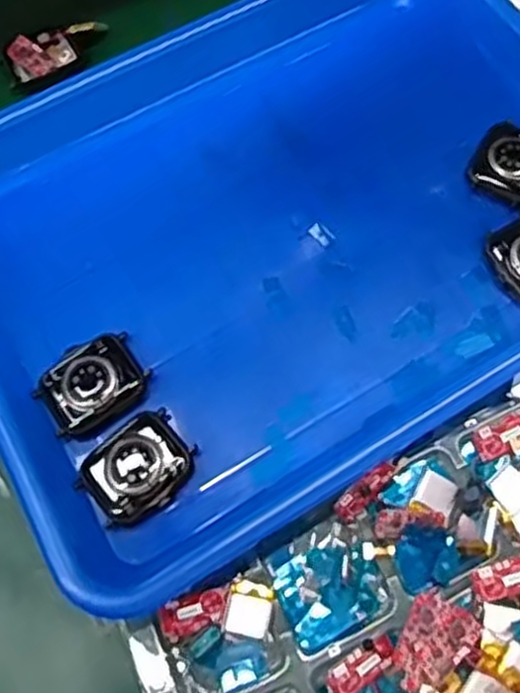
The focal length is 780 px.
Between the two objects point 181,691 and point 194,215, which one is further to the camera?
point 194,215

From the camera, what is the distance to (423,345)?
358 mm

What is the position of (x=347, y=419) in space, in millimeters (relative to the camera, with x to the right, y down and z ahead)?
(39, 32, 351)

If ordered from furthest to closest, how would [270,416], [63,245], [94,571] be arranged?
[63,245]
[270,416]
[94,571]

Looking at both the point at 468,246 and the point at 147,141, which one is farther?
the point at 147,141

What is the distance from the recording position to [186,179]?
1.318 ft

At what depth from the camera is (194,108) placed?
0.411m

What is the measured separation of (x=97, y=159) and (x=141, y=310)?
9.1cm

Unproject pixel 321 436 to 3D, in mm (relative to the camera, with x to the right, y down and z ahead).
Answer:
(27, 39, 349)

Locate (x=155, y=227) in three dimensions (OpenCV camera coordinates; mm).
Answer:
(-53, -60, 395)

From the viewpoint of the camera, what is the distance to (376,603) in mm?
337

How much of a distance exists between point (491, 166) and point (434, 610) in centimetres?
20.5

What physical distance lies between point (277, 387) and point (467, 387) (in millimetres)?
85

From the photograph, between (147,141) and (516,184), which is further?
(147,141)

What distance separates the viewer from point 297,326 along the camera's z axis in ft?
1.192

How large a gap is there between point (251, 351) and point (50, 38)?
238 millimetres

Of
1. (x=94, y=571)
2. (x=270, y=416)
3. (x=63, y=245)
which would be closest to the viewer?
(x=94, y=571)

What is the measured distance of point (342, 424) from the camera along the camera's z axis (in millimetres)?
350

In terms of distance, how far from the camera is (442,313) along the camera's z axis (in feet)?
1.186

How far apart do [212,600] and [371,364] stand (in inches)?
4.77

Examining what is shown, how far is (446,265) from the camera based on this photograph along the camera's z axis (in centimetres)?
36.8

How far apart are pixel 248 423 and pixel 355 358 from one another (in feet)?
0.186

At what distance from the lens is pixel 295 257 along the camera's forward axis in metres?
0.375
